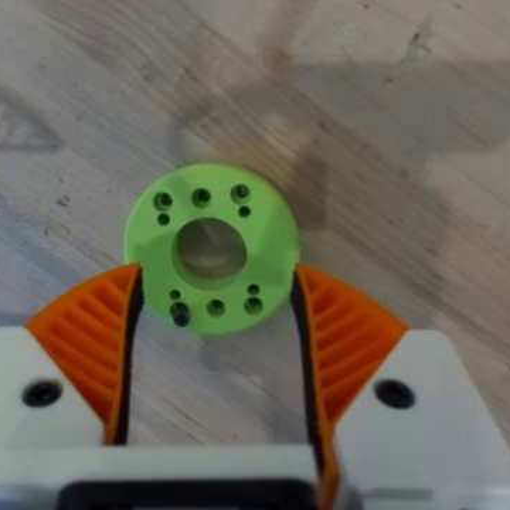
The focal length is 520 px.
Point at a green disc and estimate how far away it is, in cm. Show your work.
Position in the image: (214, 292)
Endpoints: (177, 169), (250, 326)
Apparent span = √((250 − 177)² + (326 − 169)²) = 173 px
Real span ≈ 8.7 cm
Depth = focal length × real span / apparent span = 520 × 8.7 / 173 = 26.2 cm
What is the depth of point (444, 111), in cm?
24.1
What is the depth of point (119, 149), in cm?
27.1
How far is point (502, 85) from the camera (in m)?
0.235
